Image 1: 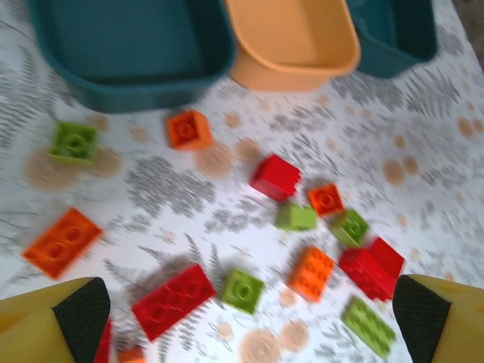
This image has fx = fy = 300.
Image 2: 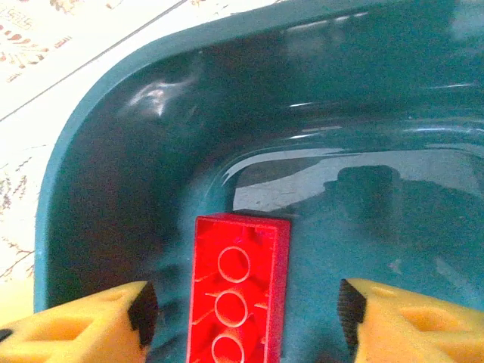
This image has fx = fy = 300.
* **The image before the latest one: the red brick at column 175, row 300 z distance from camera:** 24.3 centimetres
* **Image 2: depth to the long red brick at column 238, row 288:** 10.4 centimetres
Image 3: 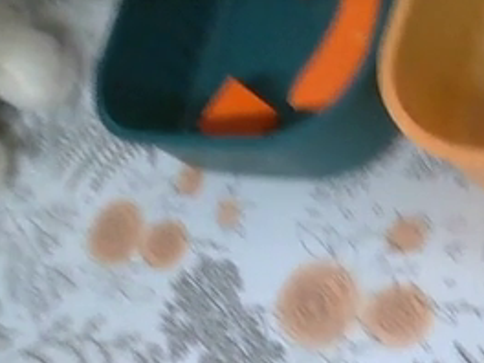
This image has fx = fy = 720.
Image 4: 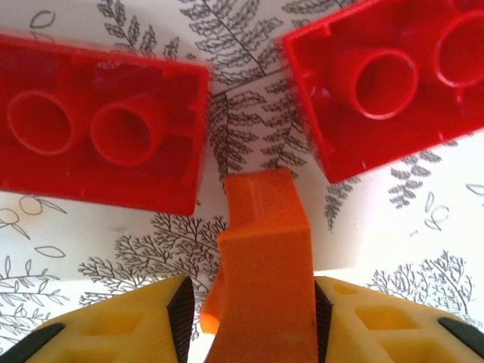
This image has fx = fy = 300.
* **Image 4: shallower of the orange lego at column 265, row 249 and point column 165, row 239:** The orange lego at column 265, row 249
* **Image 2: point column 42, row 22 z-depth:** 17.9 centimetres
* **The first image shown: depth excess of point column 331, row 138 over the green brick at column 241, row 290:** 11.5 centimetres
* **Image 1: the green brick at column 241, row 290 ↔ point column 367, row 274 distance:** 14.0 centimetres
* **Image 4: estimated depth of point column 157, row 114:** 6.0 centimetres
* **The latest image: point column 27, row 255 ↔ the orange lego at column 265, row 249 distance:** 8.7 centimetres
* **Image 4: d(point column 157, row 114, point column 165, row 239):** 4.9 centimetres
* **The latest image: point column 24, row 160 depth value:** 6.1 centimetres
